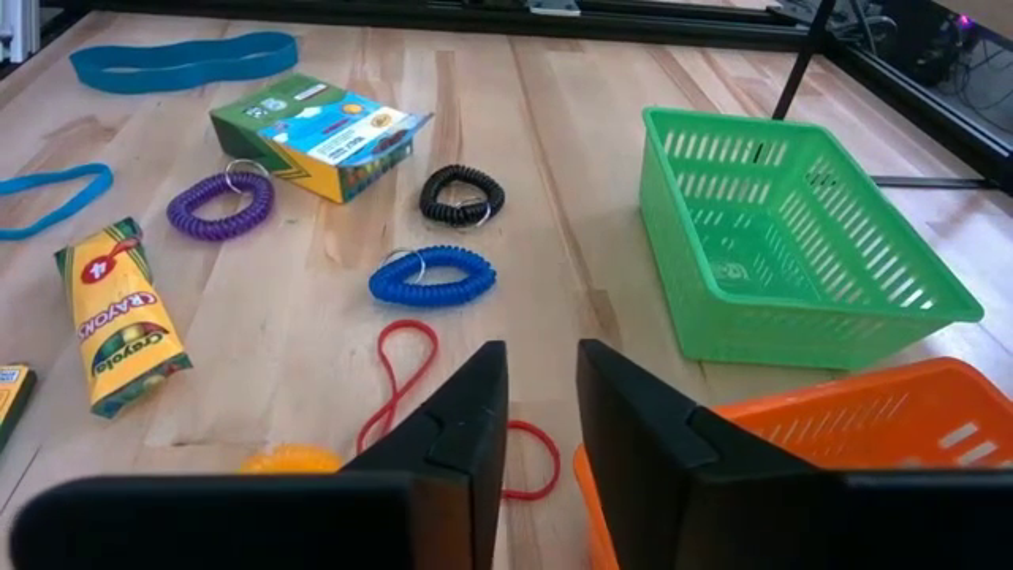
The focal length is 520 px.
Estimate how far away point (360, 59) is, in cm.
43.8
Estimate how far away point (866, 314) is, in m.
0.20
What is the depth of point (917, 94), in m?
0.46
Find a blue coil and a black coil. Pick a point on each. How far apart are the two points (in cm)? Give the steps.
Blue coil: at (445, 255), depth ≈ 26.5 cm
Black coil: at (466, 214), depth ≈ 29.0 cm
Gap across the image ≈ 2.6 cm
Depth gap = 29.0 − 26.5 = 2.5 cm
Distance = √(gap across the image² + depth gap²) = √(2.6² + 2.5²) = 3.6 cm
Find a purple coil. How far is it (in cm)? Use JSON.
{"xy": [212, 230], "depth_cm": 26.3}
